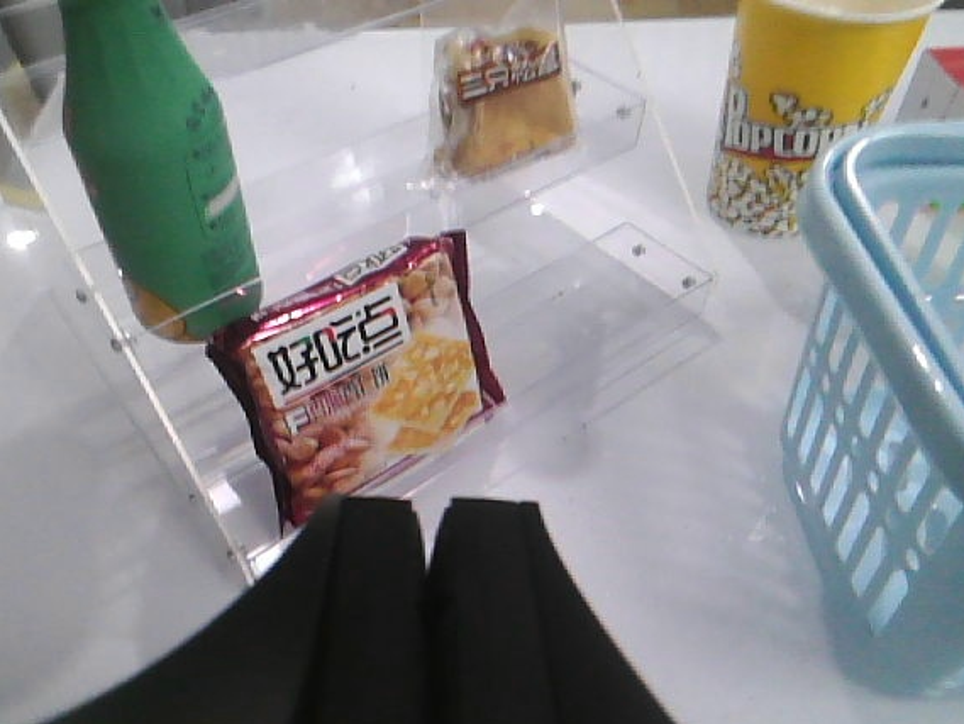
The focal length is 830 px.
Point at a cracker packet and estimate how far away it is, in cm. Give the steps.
Location: (366, 375)
Edge pixels: (252, 432), (477, 317)
Span in the image = √((477 − 252)² + (432 − 317)²) = 253 px
True span ≈ 13.6 cm
Depth = focal length × true span / span in the image = 830 × 13.6 / 253 = 44.6 cm
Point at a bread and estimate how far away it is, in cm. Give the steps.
Location: (507, 102)
Edge pixels: (498, 38), (508, 163)
Span in the image = √((508 − 498)² + (163 − 38)²) = 125 px
True span ≈ 7.0 cm
Depth = focal length × true span / span in the image = 830 × 7.0 / 125 = 46.5 cm
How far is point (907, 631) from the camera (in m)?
0.352
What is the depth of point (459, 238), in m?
0.433
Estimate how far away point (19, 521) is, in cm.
46.4
